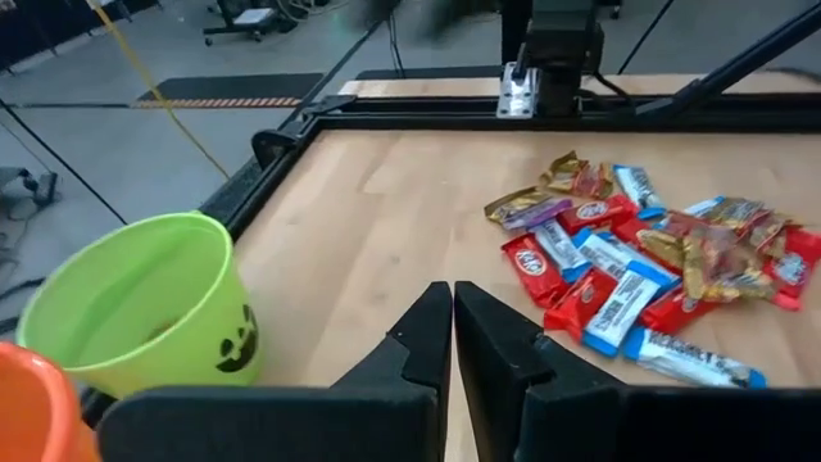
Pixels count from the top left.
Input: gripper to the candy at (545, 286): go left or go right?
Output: right
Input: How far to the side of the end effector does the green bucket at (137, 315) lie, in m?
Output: 0.255 meters left
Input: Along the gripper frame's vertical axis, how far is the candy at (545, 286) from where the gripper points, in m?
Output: 0.118 meters down
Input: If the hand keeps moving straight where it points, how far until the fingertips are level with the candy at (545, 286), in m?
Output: ~0.242 meters
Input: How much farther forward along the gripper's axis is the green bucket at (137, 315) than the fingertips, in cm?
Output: ~22.1 centimeters
